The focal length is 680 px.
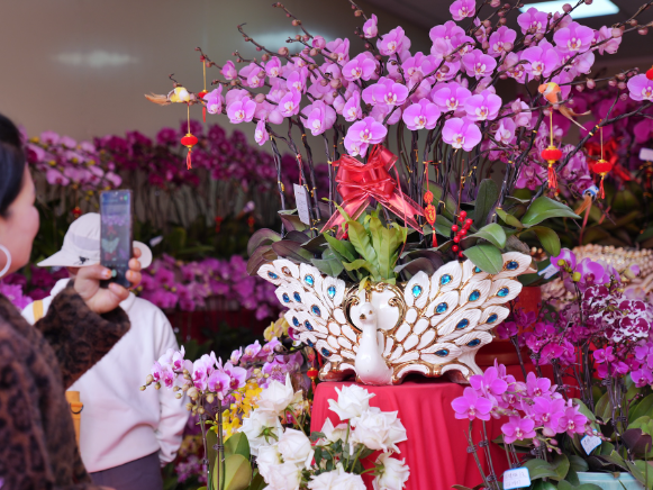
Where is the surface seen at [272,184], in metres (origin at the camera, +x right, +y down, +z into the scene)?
(-0.31, -0.35, 3.99)

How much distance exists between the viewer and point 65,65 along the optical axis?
2.95 metres

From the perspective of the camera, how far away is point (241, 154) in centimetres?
363

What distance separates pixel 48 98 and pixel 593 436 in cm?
241

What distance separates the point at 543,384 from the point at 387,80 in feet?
2.11

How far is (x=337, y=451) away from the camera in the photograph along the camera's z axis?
1221mm

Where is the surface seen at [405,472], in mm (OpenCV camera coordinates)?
(145, 421, 1268)

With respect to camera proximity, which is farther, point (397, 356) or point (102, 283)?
point (397, 356)

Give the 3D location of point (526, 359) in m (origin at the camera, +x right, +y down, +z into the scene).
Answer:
(0.50, 0.28, 1.71)

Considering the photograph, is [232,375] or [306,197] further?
[306,197]

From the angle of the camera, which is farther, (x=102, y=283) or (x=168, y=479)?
(x=168, y=479)

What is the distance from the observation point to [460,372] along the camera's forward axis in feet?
4.55

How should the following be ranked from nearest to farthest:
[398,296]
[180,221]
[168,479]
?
[398,296], [168,479], [180,221]

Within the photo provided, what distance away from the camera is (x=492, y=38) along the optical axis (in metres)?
1.40

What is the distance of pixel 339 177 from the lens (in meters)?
1.44

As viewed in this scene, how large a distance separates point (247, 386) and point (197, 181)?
81.2 inches

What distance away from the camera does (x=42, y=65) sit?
110 inches

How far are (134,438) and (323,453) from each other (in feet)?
2.71

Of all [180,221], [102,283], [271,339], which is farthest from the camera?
[180,221]

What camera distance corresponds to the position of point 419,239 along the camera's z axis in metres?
1.49

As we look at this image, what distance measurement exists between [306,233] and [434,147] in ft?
1.12

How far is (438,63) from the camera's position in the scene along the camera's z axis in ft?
4.46

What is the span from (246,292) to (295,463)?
228 centimetres
